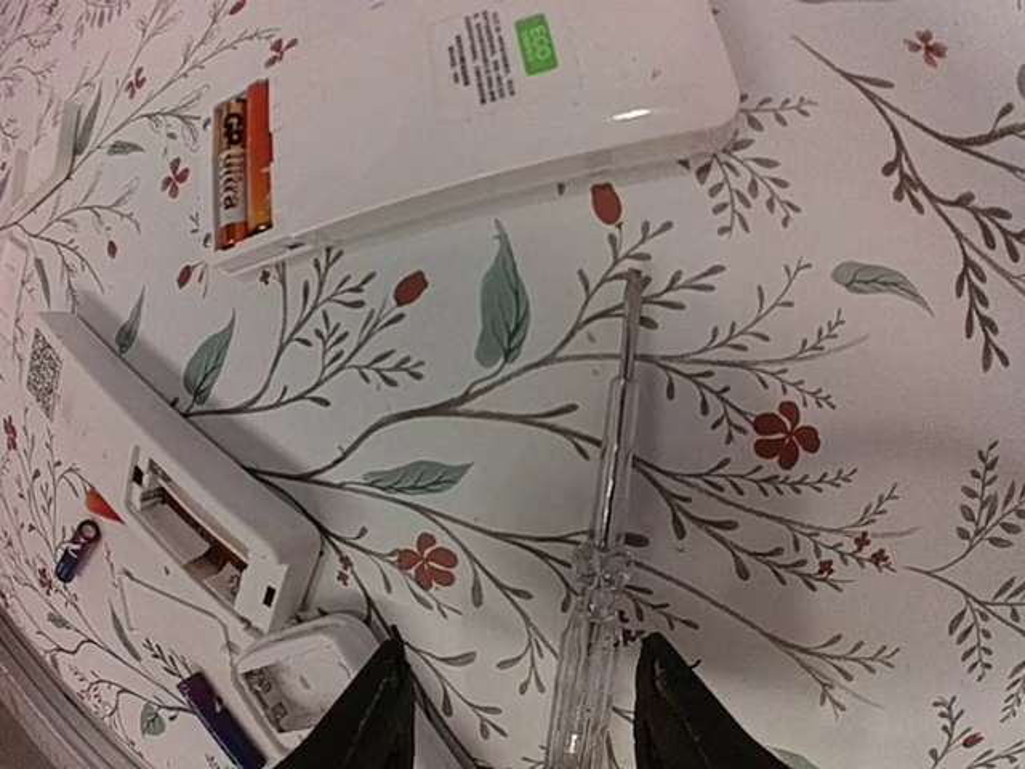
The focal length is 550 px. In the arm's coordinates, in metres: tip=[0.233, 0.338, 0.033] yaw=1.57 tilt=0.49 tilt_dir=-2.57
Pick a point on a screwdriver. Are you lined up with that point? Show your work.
Screwdriver: at (588, 648)
Going straight down, the gripper lands at: (554, 602)
Error right in the image ~ 0.008 m
Error up in the image ~ -0.012 m
Image right, in the arm's axes = (cos(yaw), sin(yaw)) = (cos(1.57), sin(1.57)) = (0.001, 1.000)
Image up, in the arm's axes = (-sin(yaw), cos(yaw)) = (-1.000, 0.001)
Move = error right * image right + error up * image up = 0.008 * (0.001, 1.000) + (-0.012) * (-1.000, 0.001) = (0.012, 0.008) m
Goal = tip + move = (0.233, 0.338) + (0.012, 0.008) = (0.245, 0.346) m
Length of the move = sqrt(0.012**2 + 0.008**2) = 0.014 m
Lined up (within 0.02 m)? 0.014 < 0.02, so yes
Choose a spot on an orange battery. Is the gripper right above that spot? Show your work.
Orange battery: at (258, 100)
Going straight down, the gripper lands at: (554, 602)
Error right in the image ~ -0.073 m
Error up in the image ~ 0.127 m
Image right, in the arm's axes = (cos(yaw), sin(yaw)) = (cos(1.57), sin(1.57)) = (0.001, 1.000)
Image up, in the arm's axes = (-sin(yaw), cos(yaw)) = (-1.000, 0.001)
Move = error right * image right + error up * image up = -0.073 * (0.001, 1.000) + 0.127 * (-1.000, 0.001) = (-0.127, -0.073) m
Goal = tip + move = (0.233, 0.338) + (-0.127, -0.073) = (0.106, 0.265) m
Length of the move = sqrt((-0.127)**2 + (-0.073)**2) = 0.146 m
Lined up (within 0.02 m)? 0.146 >= 0.02, so no
